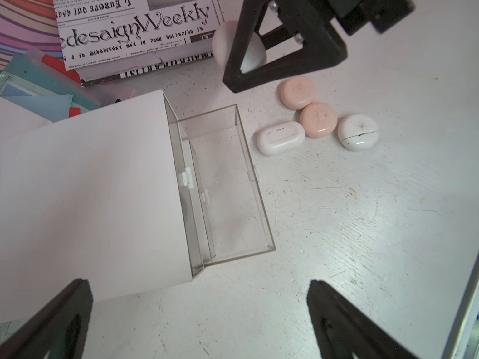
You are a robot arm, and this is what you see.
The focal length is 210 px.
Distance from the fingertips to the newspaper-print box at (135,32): 35.9 centimetres.
